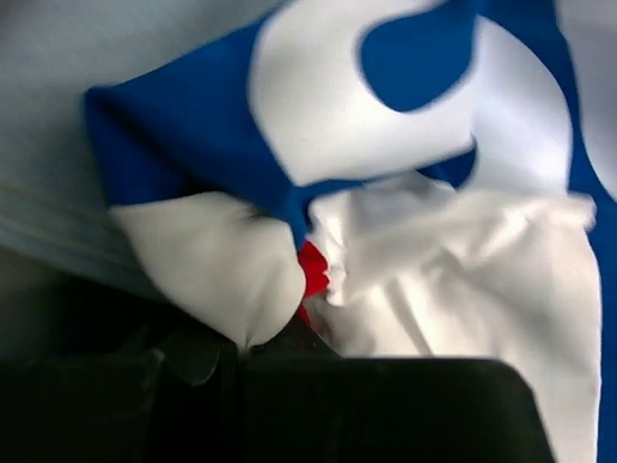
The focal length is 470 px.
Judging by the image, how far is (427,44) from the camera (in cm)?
15.4

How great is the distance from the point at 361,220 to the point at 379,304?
0.083 feet

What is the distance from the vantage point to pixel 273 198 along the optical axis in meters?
0.116

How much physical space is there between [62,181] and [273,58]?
68 millimetres

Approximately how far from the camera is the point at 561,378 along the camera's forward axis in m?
0.153

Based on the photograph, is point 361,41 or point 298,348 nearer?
point 298,348

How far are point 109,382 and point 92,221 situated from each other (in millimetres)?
106

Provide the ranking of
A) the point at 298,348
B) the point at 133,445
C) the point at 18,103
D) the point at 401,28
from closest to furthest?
the point at 133,445, the point at 298,348, the point at 18,103, the point at 401,28

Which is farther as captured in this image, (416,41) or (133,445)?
(416,41)

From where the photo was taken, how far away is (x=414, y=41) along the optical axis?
15.2 centimetres

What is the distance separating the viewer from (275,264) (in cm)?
10.7

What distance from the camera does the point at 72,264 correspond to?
0.127m

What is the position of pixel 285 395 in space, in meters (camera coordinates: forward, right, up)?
(0.034, -0.002, -0.012)

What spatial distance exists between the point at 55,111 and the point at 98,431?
12.0 cm

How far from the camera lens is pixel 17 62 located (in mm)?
122

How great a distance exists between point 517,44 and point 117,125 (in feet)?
0.490

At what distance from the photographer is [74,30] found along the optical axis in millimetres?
127

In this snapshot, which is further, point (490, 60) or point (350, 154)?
point (490, 60)

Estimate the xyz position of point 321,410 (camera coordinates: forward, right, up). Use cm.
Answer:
(3.2, 0.1, -1.2)

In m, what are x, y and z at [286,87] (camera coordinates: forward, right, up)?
(0.126, -0.006, 0.039)

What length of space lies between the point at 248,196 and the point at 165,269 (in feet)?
0.087

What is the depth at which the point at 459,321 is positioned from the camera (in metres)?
0.147

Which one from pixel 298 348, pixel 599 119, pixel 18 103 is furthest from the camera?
pixel 599 119
